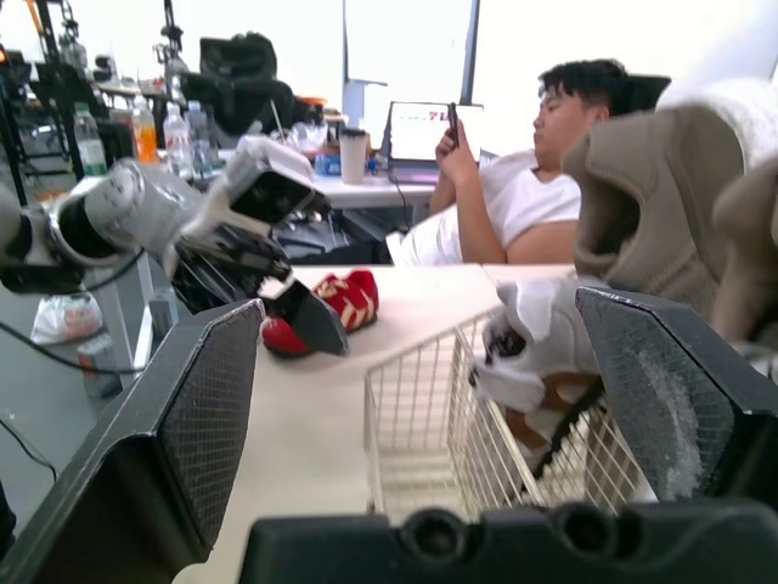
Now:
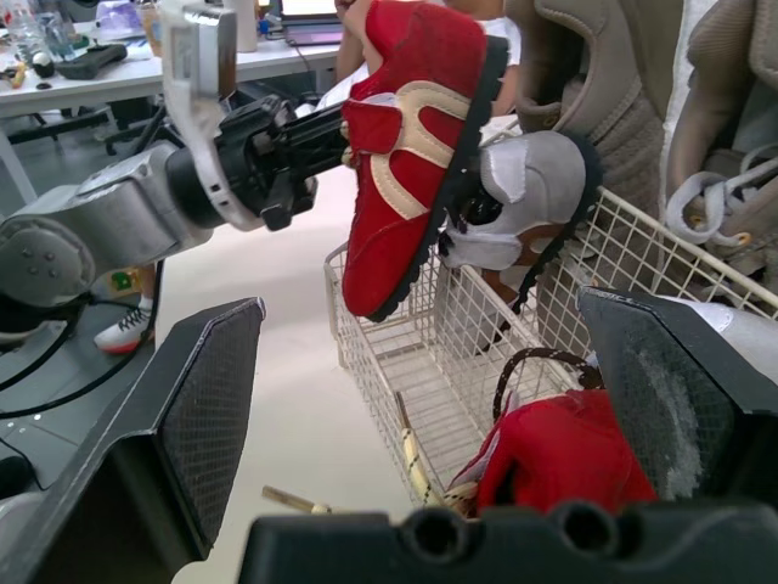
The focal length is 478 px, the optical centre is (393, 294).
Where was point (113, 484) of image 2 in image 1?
on the gripper
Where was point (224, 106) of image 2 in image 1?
[292, 225]
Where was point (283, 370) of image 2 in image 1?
[309, 486]
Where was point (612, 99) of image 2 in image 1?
[661, 258]
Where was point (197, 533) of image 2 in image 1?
on the gripper
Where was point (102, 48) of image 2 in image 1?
hidden
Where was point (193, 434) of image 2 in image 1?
on the gripper
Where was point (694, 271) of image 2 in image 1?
hidden
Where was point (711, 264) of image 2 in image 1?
hidden
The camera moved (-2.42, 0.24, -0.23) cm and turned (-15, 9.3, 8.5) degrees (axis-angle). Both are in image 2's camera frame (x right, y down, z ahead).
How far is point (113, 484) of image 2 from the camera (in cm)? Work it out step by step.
In image 1: it moves with the camera, so can't triangulate
Depth ~ 5.8 cm
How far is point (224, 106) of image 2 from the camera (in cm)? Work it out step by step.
In image 1: (292, 225)
Lens distortion: small
Corrected for the turn = (292, 225) rotated by (15, -9.3, -8.5) degrees = (175, 106)
Parallax in x = 175 - 224 = -49 px
Pixels from centre = 175 - 393 = -218 px
Depth = (focal length * move right - pixels from centre * move ahead) / parallax = (478 * (-2.42) - (-218) * (-0.23)) / (-49) = (-1156.76 - 50.14) / (-49) = -1206.9 / (-49) = 24.6 cm
